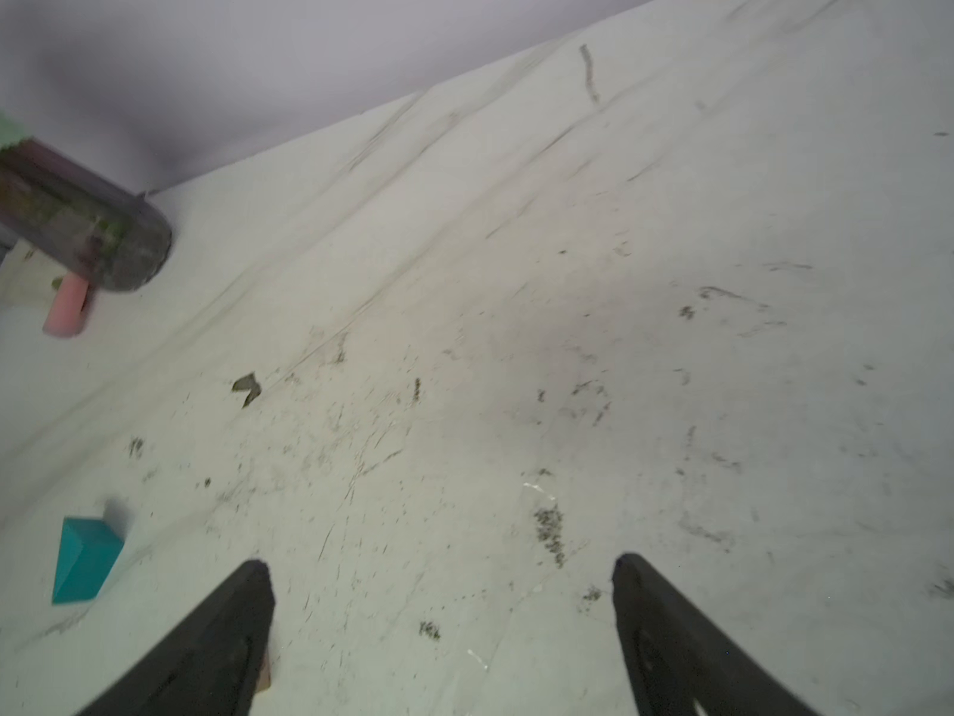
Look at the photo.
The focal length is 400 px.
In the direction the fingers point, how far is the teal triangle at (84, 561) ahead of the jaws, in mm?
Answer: 139
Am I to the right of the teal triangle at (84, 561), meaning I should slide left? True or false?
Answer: True
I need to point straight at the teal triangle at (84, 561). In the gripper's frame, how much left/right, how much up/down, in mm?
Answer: left by 257, down by 179
